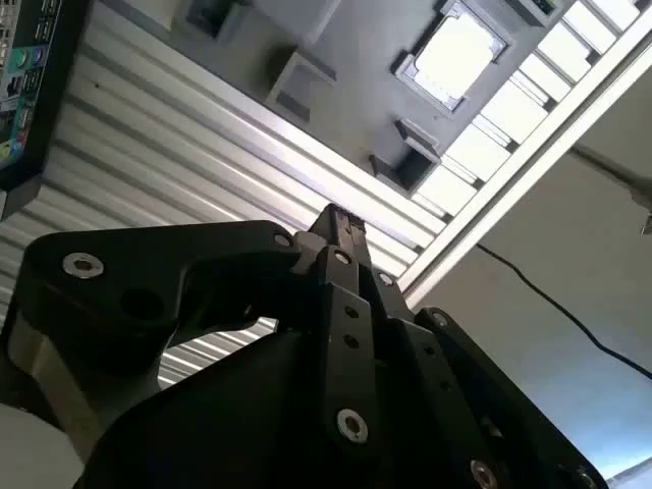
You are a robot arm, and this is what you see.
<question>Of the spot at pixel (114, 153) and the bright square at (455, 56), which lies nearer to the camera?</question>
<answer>the bright square at (455, 56)</answer>
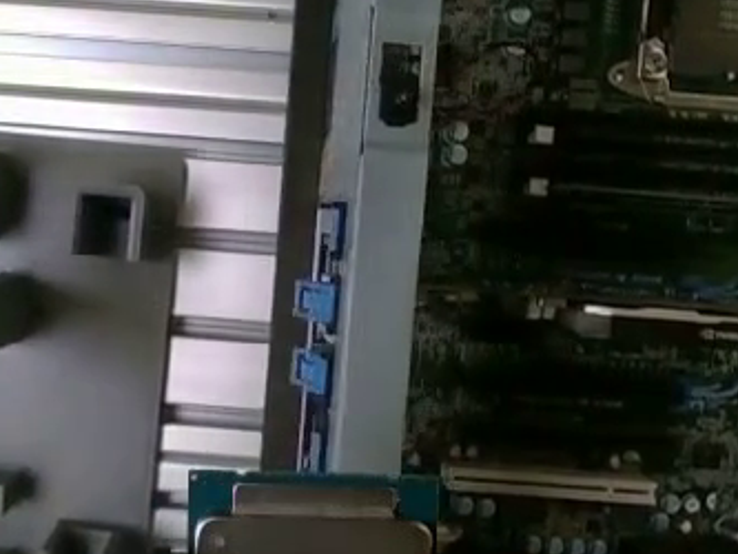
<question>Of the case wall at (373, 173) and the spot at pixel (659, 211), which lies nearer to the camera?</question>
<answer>the case wall at (373, 173)</answer>
